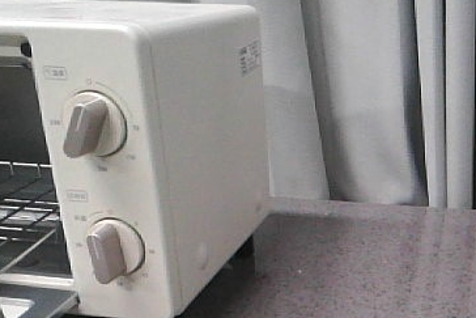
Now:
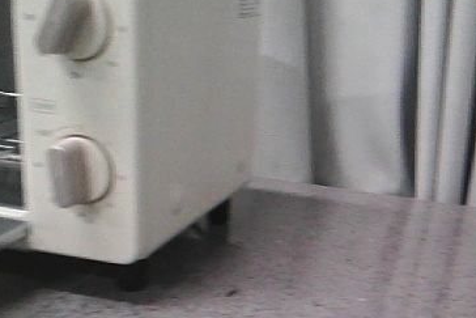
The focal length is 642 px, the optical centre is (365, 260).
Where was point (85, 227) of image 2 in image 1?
[126, 293]
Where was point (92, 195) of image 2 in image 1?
[128, 268]
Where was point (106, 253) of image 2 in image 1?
[146, 314]
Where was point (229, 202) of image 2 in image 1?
[252, 237]
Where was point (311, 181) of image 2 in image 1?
[328, 196]
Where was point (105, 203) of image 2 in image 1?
[140, 273]
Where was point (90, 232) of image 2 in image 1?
[131, 298]
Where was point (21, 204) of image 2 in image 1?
[68, 272]
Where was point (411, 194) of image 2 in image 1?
[424, 201]
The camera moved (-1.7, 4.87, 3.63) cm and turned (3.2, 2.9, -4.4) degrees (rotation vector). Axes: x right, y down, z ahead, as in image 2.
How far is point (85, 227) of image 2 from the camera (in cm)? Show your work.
Same point in image 1: (126, 293)
Lens distortion: small
Corrected for the turn = (126, 293) rotated by (-3.2, -2.9, 4.4) degrees = (84, 310)
Shift in y = 310 - 227 = 83 px
Pixels from centre = 310 - 260 = 50 px
Depth = (focal length × move down - pixels from centre × move ahead) / shift = (642 × 4.87 - 50 × 3.63) / 83 = (3126.54 - 181.5) / 83 = 2945.04 / 83 = 35.5 cm
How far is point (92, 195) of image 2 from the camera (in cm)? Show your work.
Same point in image 1: (128, 268)
Lens distortion: small
Corrected for the turn = (128, 268) rotated by (-3.2, -2.9, 4.4) degrees = (89, 285)
Shift in y = 285 - 195 = 90 px
Pixels from centre = 285 - 260 = 25 px
Depth = (focal length × move down - pixels from centre × move ahead) / shift = (642 × 4.87 - 25 × 3.63) / 90 = (3126.54 - 90.75) / 90 = 3035.79 / 90 = 33.7 cm
